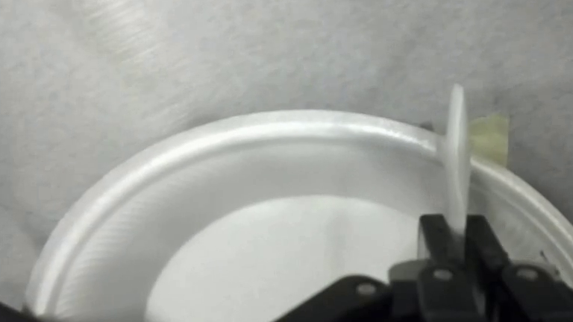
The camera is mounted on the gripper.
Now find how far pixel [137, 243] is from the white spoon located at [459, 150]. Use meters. The distance separating the white spoon located at [459, 150] and pixel [137, 243] is roughly 0.121 m.
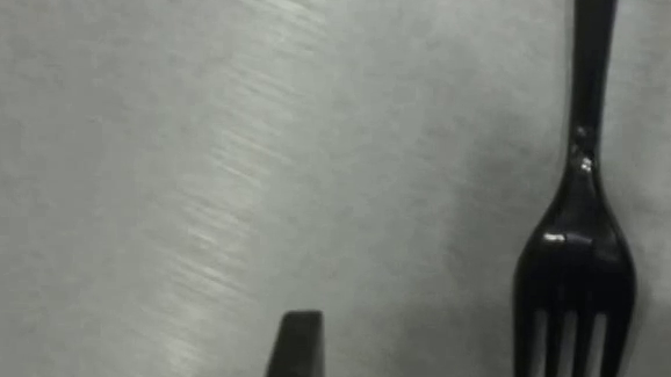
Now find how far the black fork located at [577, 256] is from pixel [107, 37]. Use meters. The distance separating pixel [107, 37] and the black fork located at [577, 256] is roughly 0.128 m.
